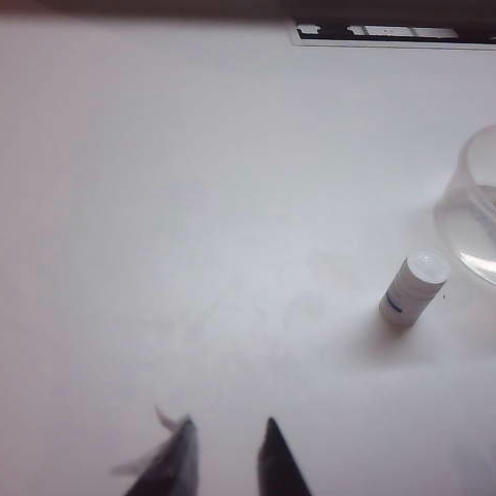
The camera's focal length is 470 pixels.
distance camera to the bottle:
34 centimetres
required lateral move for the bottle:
right
